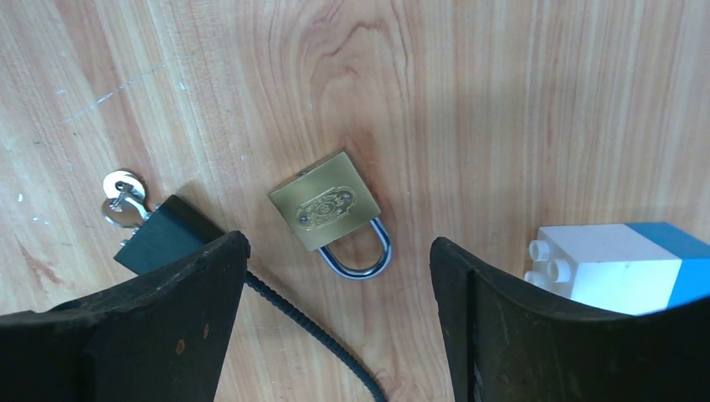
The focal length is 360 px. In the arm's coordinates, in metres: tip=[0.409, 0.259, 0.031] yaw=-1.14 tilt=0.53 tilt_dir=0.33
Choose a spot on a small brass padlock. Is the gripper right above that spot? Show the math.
Small brass padlock: at (324, 201)
Where the gripper would land: (336, 234)
Error right in the image ≈ -0.005 m
Error up in the image ≈ 0.015 m
Image right, in the arm's axes = (cos(yaw), sin(yaw)) = (cos(-1.14), sin(-1.14)) = (0.418, -0.909)
Image up, in the arm's axes = (-sin(yaw), cos(yaw)) = (0.909, 0.418)
Move = error right × image right + error up × image up = -0.005 × (0.418, -0.909) + 0.015 × (0.909, 0.418) = (0.012, 0.011) m
New position = tip + move = (0.409, 0.259) + (0.012, 0.011) = (0.421, 0.270) m
Distance to move = √(0.012² + 0.011²) = 0.016 m
Lined up (within 0.02 m)? 0.016 < 0.02, so yes
